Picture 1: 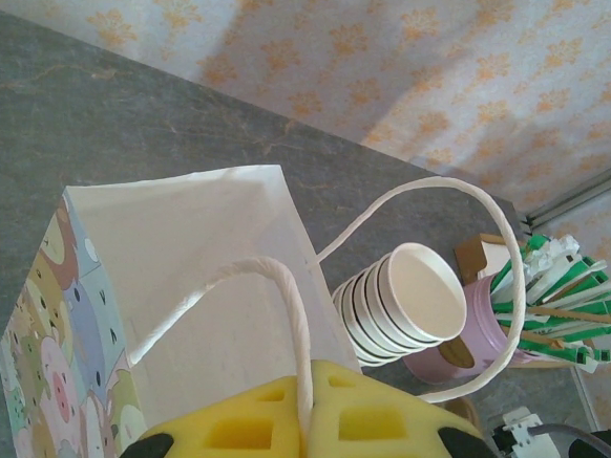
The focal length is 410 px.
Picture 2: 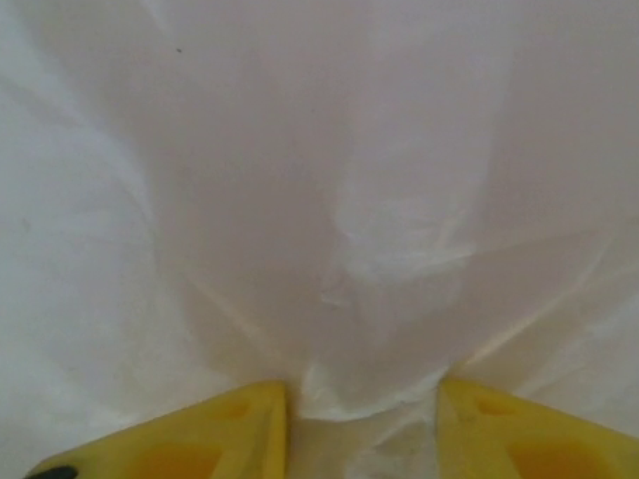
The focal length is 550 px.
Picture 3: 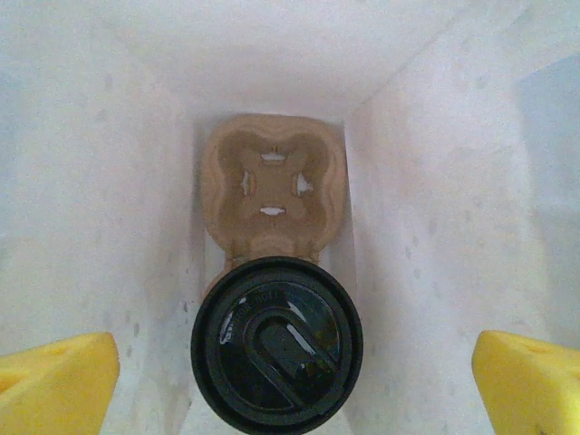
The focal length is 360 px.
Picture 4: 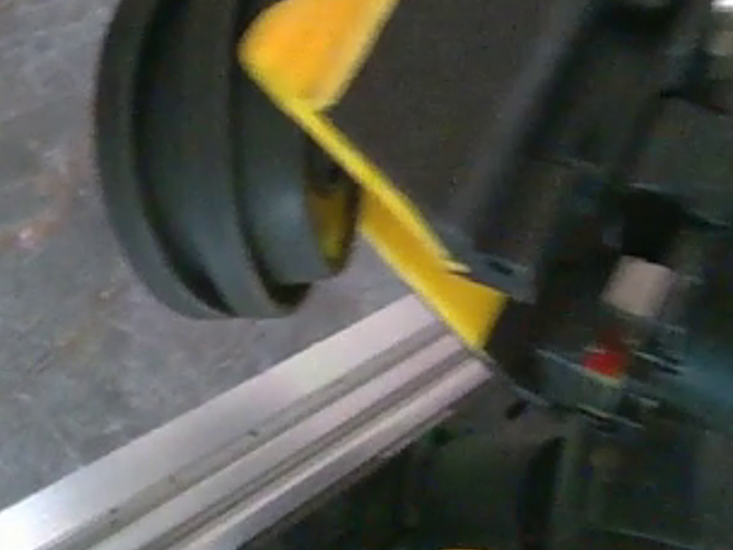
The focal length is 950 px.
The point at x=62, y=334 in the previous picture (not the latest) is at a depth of 0.13 m.
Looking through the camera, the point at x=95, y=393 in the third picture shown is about 0.08 m away.
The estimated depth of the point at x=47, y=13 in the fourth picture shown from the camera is 0.31 m.
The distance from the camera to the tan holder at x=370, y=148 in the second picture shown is 0.08 m.
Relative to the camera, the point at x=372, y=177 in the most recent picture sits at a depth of 0.17 m.
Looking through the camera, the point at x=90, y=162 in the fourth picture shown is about 0.31 m away.
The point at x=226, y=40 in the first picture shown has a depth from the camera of 0.55 m.
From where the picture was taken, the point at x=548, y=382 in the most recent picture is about 0.20 m away.
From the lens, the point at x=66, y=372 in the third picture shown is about 0.07 m away.
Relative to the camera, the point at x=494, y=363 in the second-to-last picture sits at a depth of 0.08 m.
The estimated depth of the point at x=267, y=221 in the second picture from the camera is 0.08 m.
